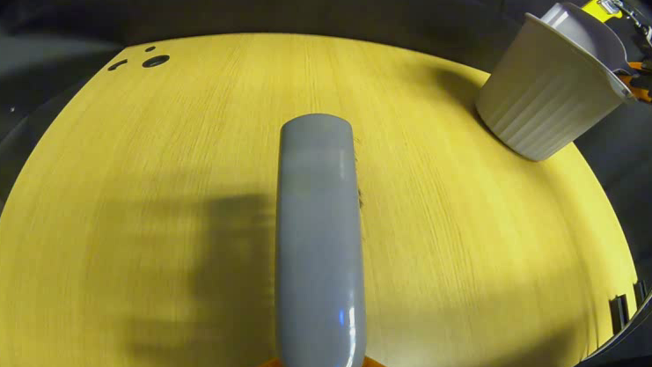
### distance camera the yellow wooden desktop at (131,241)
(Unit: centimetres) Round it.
22 centimetres

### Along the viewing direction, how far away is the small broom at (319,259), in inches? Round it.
4 inches

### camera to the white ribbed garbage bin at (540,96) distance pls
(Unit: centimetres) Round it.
31 centimetres

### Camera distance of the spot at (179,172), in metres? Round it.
0.28 metres

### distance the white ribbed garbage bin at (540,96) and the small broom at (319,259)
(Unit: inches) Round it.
17 inches

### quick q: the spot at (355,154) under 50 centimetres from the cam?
Yes

